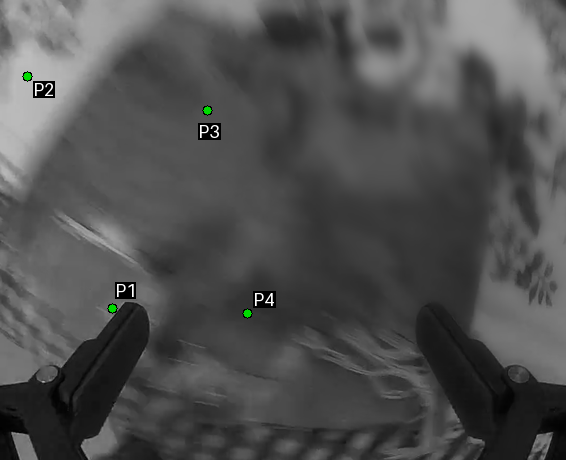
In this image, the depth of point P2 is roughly 25.6 centimetres.
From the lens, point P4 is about 22.8 centimetres away.
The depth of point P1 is 23.4 centimetres.
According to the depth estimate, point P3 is 25.2 centimetres from the camera.
